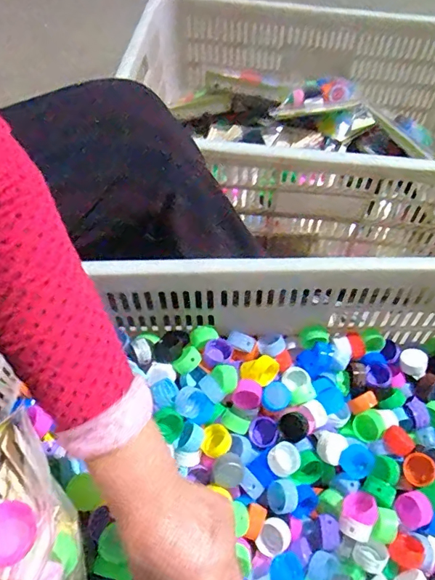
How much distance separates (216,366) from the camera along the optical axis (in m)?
0.511

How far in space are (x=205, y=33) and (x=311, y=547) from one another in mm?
821

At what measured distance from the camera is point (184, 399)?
19.65 inches

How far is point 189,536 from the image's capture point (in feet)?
1.098

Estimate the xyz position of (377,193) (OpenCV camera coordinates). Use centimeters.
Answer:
(21.6, -13.0, 59.5)

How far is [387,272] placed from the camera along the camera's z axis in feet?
1.519

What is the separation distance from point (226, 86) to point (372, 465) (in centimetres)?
61.1

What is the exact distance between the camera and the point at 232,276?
465mm

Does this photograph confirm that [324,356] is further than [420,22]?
No

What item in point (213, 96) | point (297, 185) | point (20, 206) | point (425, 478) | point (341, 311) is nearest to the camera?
point (20, 206)

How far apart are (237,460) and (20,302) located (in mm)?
286

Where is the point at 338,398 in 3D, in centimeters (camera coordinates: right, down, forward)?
(14.4, 12.9, 52.8)

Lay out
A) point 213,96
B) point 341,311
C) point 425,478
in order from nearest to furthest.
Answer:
point 425,478, point 341,311, point 213,96

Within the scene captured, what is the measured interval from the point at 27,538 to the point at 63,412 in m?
0.075

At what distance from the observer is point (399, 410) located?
508 millimetres

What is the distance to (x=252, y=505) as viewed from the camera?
455 millimetres

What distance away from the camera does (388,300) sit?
1.642 ft

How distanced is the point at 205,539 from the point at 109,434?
11.1 cm

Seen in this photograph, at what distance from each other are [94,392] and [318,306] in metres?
0.280

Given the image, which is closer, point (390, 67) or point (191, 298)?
point (191, 298)

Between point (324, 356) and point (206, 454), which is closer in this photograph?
point (206, 454)

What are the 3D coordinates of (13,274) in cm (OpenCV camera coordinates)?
(-12.8, -1.0, 29.6)

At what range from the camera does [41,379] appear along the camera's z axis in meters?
0.314
